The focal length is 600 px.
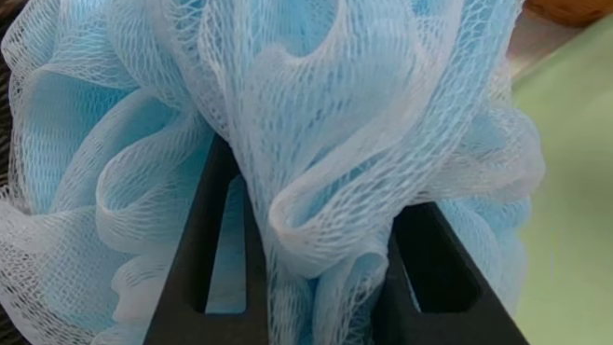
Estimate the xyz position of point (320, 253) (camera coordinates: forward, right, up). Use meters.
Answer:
(0.116, 0.002, -0.015)

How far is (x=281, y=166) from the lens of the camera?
0.118m

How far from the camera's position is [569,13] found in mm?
444

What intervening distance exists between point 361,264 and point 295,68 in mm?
40

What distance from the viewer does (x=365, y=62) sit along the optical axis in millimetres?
114

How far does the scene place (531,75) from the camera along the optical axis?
0.423m

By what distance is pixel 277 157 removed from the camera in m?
0.117

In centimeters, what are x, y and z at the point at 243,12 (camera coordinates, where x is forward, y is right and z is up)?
(12.2, -1.3, 3.3)

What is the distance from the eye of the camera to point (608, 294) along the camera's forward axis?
0.343 metres

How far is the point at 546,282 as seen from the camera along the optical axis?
13.58 inches

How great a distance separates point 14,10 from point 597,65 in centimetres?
38.2

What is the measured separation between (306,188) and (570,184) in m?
0.310

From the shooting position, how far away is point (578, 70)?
43.2cm

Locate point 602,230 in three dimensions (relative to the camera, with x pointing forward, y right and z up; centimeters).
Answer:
(36.4, 16.9, -3.3)

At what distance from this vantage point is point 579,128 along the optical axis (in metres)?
0.404

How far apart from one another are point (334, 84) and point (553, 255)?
281 mm
